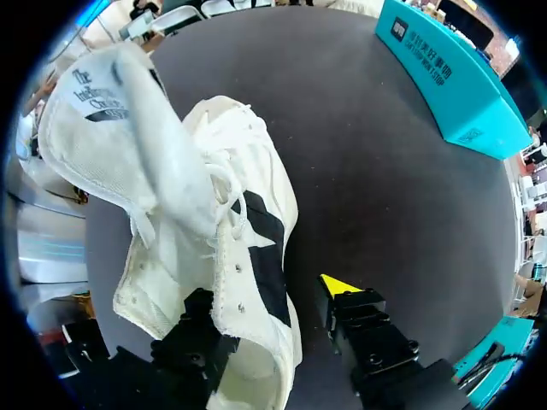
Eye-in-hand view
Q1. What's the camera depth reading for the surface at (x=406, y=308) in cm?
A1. About 14.7 centimeters.

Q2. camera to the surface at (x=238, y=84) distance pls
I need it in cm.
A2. About 20.6 centimeters.

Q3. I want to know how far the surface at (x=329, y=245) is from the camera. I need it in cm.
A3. About 16.5 centimeters.

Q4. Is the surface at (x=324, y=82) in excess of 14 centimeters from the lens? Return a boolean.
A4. True

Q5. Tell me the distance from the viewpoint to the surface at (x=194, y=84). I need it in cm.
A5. About 21.4 centimeters.

